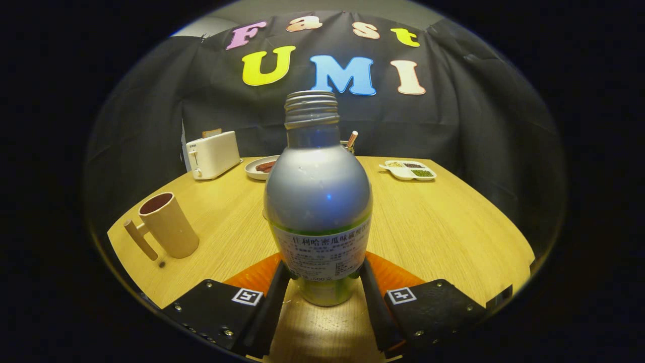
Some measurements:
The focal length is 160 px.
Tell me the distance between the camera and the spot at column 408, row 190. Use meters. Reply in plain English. The distance from the camera to the spot at column 408, row 190 is 0.359 m.
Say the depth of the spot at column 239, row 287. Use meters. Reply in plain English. The camera is separated from the spot at column 239, row 287 by 0.069 m.
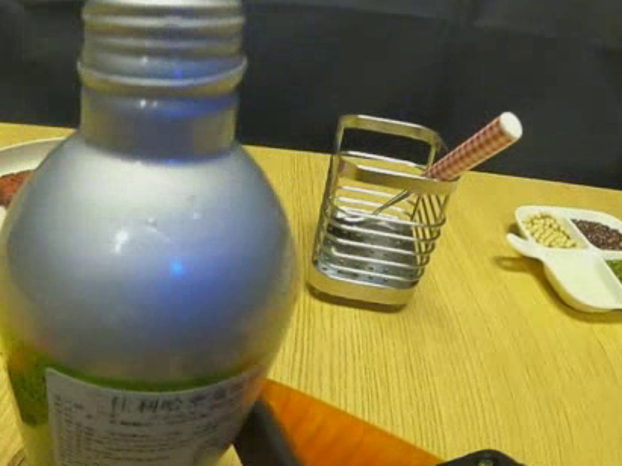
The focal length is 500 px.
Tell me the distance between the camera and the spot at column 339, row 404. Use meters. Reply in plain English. The distance from the camera to the spot at column 339, row 404 is 0.232 m.
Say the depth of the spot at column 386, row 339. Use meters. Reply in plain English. The camera is separated from the spot at column 386, row 339 by 0.276 m.
